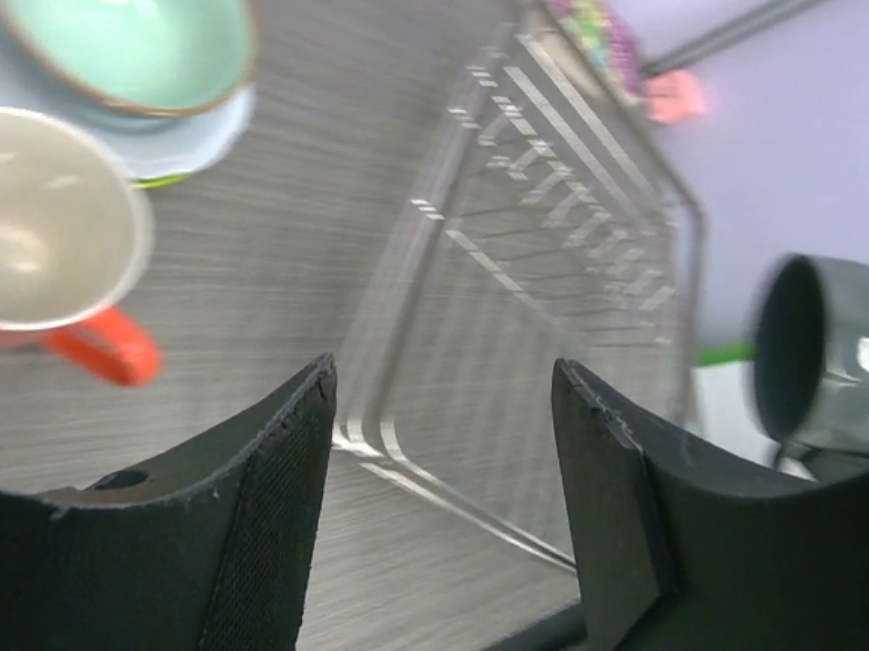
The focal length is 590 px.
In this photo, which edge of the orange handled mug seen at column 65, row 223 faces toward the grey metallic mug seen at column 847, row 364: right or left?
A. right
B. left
A
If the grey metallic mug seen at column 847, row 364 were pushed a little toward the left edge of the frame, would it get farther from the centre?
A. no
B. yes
A
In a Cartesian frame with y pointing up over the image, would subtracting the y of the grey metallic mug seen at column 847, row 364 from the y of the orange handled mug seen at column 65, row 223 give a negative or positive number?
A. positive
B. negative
A
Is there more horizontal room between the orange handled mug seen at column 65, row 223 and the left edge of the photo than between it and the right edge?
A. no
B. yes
A
